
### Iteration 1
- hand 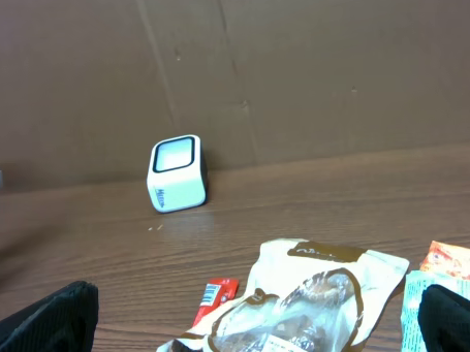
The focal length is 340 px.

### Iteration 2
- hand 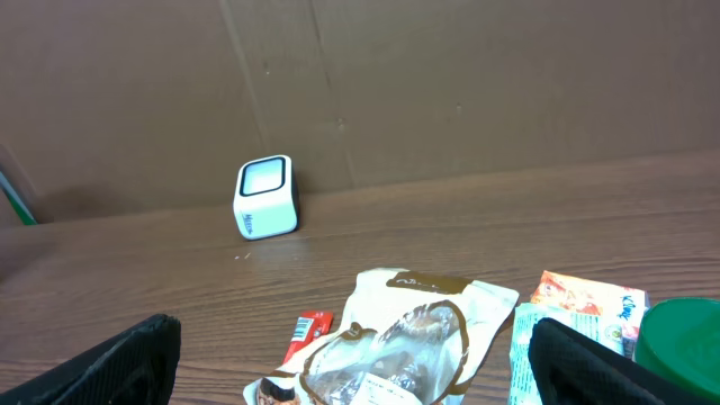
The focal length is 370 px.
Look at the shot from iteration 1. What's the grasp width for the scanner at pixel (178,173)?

That'd be about 0.094 m.

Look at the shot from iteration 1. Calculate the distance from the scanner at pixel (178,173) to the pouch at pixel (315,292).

That's roughly 0.314 m.

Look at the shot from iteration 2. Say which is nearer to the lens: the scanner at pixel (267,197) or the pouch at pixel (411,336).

the pouch

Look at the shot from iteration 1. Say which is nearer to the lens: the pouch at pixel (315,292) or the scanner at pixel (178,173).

Looks like the pouch.

